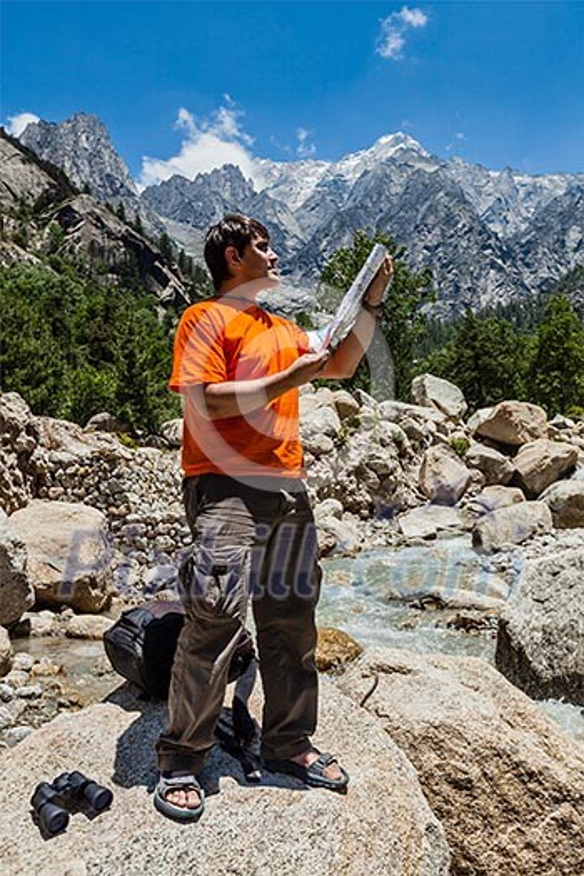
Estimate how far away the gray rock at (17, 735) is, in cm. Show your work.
Edge pixels: (0, 739), (34, 730)
Real span: about 29.5 cm
Span in the image = sqrt((34 - 0)^2 + (739 - 730)^2) = 35 px
Focal length: about 720 px
Depth = focal length * real span / span in the image = 720 * 29.5 / 35 = 606.9 cm
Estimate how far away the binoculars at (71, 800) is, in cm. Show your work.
Edge pixels: (35, 823), (108, 787)
Real span: about 34.0 cm
Span in the image = sqrt((108 - 35)^2 + (823 - 787)^2) = 81 px
Depth = focal length * real span / span in the image = 720 * 34.0 / 81 = 302.2 cm
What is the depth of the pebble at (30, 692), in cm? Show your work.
Edge pixels: (15, 694), (42, 689)
Real span: about 26.3 cm
Span in the image = sqrt((42 - 15)^2 + (694 - 689)^2) = 27 px
Depth = focal length * real span / span in the image = 720 * 26.3 / 27 = 701.3 cm
